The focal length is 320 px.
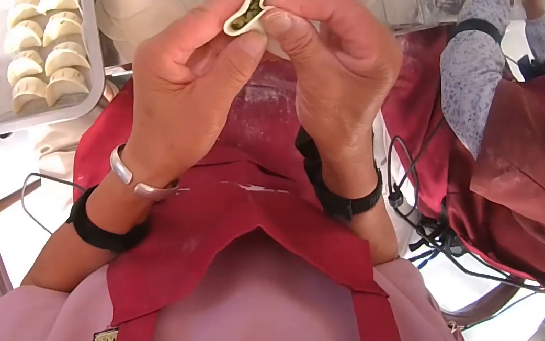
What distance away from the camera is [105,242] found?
0.227m

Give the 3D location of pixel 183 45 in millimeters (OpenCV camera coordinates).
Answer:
(-48, -68, 161)

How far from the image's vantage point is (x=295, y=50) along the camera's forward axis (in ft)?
0.579

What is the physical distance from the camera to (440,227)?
530 mm

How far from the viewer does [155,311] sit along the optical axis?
0.609 ft

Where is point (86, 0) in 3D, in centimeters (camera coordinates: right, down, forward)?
(-18.5, -17.1, 25.2)

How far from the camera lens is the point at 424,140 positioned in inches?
19.29

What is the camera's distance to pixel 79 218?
215 millimetres

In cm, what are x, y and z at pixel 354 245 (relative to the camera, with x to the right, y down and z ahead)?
(7.1, 6.5, 26.3)

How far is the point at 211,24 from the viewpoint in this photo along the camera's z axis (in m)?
0.159

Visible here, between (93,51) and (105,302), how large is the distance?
0.789 ft

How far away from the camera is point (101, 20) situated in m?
0.298

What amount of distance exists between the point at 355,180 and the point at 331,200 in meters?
0.044

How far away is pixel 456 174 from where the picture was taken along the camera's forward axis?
42.1 cm
